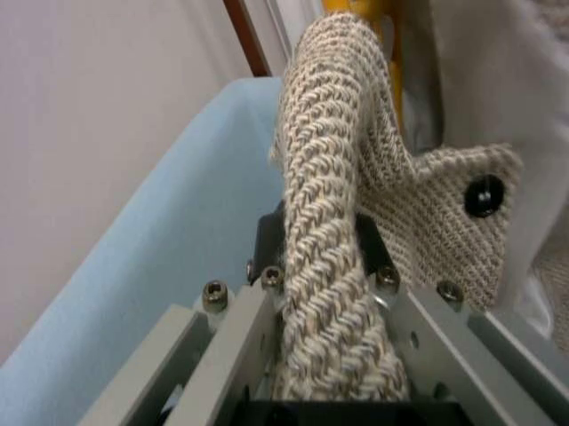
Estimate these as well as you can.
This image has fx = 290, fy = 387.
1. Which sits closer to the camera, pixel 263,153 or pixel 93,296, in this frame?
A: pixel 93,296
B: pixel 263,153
A
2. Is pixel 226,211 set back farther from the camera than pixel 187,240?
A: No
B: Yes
B
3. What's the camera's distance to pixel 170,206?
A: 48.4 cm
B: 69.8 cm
A
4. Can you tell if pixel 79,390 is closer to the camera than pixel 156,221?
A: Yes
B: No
A
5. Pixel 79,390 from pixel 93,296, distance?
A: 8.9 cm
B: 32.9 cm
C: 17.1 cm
A
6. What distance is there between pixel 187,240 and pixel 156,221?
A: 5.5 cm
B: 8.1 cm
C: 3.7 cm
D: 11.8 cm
A
